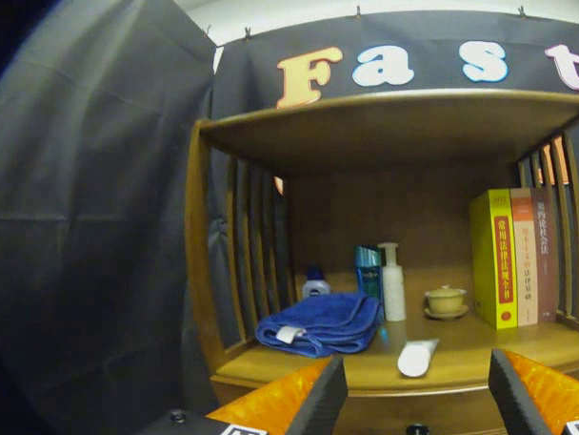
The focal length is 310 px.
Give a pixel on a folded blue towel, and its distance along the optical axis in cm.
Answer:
[321,323], 46.1 cm

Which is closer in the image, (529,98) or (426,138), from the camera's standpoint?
(529,98)

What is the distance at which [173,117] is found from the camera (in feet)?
3.62

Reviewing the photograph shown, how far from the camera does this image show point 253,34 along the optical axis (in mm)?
1404

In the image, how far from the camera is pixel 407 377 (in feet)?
1.05

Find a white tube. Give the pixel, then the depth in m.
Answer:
(417, 357), 0.322 m

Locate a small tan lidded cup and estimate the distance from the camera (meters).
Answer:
(446,300), 0.523 meters

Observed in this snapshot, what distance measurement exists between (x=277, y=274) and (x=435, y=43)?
120.1 centimetres

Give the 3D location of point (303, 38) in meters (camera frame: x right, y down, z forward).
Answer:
(-0.032, -0.959, 1.269)

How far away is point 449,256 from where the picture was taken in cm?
60.5

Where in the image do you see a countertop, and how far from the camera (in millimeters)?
[464, 350], 361 millimeters

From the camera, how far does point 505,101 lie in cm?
30.7

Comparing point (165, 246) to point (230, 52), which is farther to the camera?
point (230, 52)

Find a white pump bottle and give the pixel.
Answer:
(391, 283)

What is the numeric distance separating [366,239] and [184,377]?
785mm

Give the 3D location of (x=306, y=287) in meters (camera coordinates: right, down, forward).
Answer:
(0.031, 0.172, 0.668)

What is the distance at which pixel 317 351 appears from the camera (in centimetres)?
43.0

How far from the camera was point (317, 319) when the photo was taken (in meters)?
0.47

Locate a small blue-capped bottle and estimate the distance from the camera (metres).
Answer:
(315,283), 0.658 metres

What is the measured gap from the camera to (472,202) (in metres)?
0.55

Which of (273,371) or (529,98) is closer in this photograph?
(529,98)

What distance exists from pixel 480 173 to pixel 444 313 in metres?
0.38

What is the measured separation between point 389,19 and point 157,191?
1263 mm
